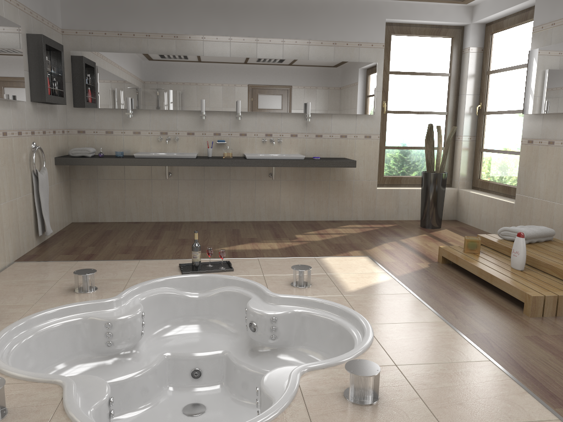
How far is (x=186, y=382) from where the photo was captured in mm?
3302

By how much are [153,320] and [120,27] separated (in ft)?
11.4

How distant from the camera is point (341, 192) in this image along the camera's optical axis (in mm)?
6009

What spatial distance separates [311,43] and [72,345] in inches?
164

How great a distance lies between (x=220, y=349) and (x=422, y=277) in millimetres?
1629

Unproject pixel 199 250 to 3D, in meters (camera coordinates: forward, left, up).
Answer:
(3.82, 0.64, -0.31)

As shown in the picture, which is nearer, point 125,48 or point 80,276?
point 80,276

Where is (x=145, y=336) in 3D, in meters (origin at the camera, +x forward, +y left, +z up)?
(3.40, 0.95, -0.87)

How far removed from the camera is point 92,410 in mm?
2043

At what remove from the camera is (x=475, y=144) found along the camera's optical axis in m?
6.09

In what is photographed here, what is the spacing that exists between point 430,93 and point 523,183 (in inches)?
72.0

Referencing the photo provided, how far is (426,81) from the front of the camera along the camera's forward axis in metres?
6.11

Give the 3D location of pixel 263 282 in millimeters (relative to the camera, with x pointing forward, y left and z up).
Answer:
(3586, 131, -528)

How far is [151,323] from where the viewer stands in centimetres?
347

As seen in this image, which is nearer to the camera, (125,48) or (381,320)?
(381,320)

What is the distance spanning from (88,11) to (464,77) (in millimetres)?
4457

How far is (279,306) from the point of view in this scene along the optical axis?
3.24 m

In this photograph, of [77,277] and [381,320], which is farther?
[77,277]

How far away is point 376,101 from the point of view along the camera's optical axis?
5875 mm

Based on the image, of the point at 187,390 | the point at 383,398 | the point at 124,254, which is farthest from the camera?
the point at 124,254

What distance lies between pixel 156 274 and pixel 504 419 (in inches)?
102

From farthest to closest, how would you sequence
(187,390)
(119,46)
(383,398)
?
(119,46)
(187,390)
(383,398)

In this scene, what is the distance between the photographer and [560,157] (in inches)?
172
